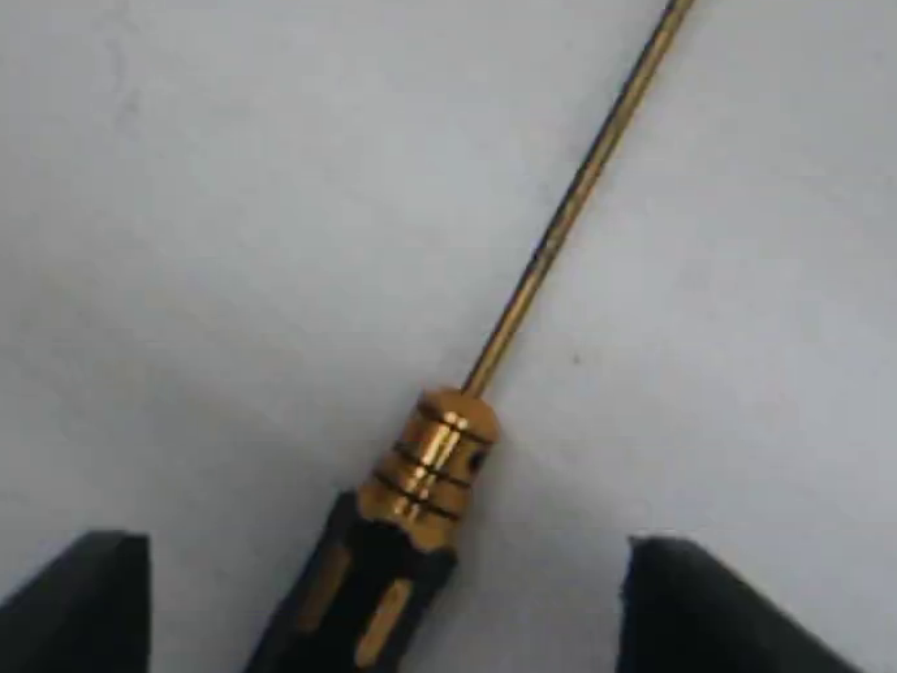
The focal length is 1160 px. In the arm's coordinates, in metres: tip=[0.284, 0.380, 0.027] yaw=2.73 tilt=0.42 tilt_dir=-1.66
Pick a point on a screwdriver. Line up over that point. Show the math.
Screwdriver: pixel (319, 672)
Going straight down, the gripper lands at: (416, 571)
Gap right in the picture ~ -0.013 m
Gap up in the picture ~ -0.013 m
Picture right, in the arm's axes = (cos(yaw), sin(yaw)) = (cos(2.73), sin(2.73)) = (-0.916, 0.400)
Picture up, in the arm's axes = (-sin(yaw), cos(yaw)) = (-0.400, -0.916)
Move = gap right * picture right + gap up * picture up = -0.013 * (-0.916, 0.400) + (-0.013) * (-0.400, -0.916) = (0.017, 0.007) m
New position = tip + move = (0.284, 0.380) + (0.017, 0.007) = (0.301, 0.387) m
Distance to move = sqrt(0.017**2 + 0.007**2) = 0.018 m
Already lined up (within 0.02 m)? 0.018 < 0.02, so yes
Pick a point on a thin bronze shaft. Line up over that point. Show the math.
Thin bronze shaft: pixel (574, 201)
Going straight down, the gripper lands at: (416, 571)
Gap right in the picture ~ 0.020 m
Gap up in the picture ~ 0.052 m
Picture right, in the arm's axes = (cos(yaw), sin(yaw)) = (cos(2.73), sin(2.73)) = (-0.916, 0.400)
Picture up, in the arm's axes = (-sin(yaw), cos(yaw)) = (-0.400, -0.916)
Move = gap right * picture right + gap up * picture up = 0.020 * (-0.916, 0.400) + 0.052 * (-0.400, -0.916) = (-0.039, -0.040) m
New position = tip + move = (0.284, 0.380) + (-0.039, -0.040) = (0.245, 0.340) m
Distance to move = sqrt((-0.039)**2 + (-0.040)**2) = 0.056 m
Already lined up (within 0.02 m)? 0.056 >= 0.02, so no
